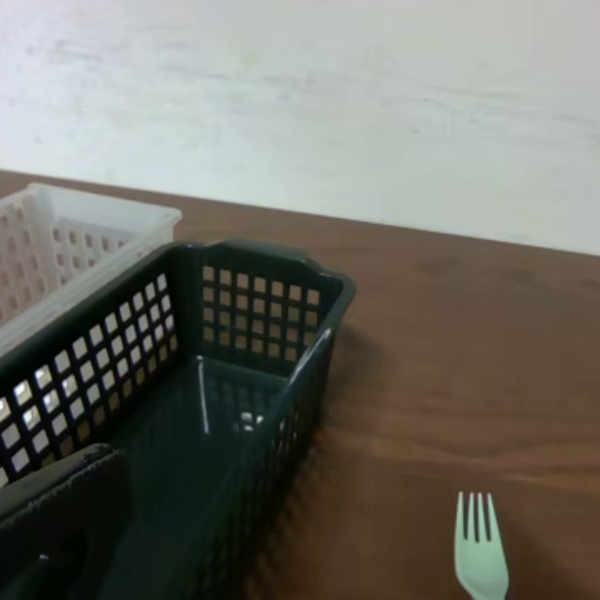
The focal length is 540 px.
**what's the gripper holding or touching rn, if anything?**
nothing that I can see

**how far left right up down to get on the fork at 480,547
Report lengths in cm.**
Aligning the claw with the fork at 480,547 in the gripper's own frame takes 5.2 cm to the right and 16.0 cm down.

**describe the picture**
A dark green plastic basket with square holes sits next to a white one on a brown wood-look surface, with a pale green fork at the lower right, a black gripper part at the lower left and a whitish wall behind.

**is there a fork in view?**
Yes, there's a pale green fork at the lower right.

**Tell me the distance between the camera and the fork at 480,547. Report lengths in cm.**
The fork at 480,547 is at a depth of 27.6 cm.

